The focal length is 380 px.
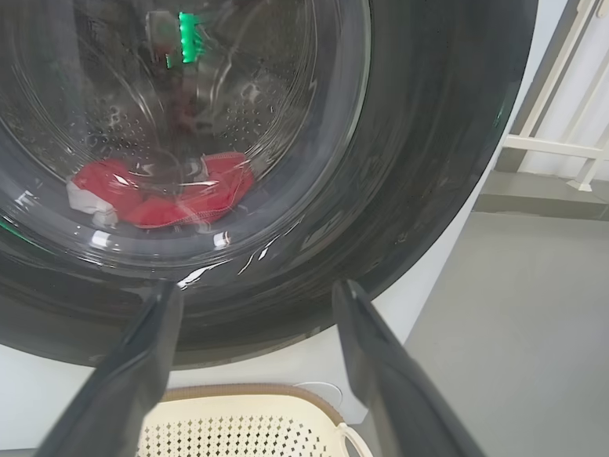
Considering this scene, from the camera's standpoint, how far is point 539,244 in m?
1.325

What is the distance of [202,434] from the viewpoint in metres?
0.442

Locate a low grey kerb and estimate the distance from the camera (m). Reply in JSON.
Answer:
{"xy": [571, 201], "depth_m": 1.553}

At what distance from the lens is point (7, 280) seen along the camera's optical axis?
0.270 meters

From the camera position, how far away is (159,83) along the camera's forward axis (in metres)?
0.332

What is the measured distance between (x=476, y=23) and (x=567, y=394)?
0.774 m

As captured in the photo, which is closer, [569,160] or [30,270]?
[30,270]

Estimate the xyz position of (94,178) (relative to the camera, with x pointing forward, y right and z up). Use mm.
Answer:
(343, -198, 48)

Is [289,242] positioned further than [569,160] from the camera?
No

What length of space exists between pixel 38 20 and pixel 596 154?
74.88 inches

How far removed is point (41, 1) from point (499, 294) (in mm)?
1070

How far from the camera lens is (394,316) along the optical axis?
0.440m

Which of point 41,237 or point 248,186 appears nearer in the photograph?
point 41,237

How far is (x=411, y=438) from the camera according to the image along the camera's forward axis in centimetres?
6.1

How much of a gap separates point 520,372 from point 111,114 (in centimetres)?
84.0

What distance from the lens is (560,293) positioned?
107.5 centimetres

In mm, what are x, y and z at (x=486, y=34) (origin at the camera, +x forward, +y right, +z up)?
(255, 112, 120)

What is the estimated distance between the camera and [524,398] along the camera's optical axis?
71.7cm
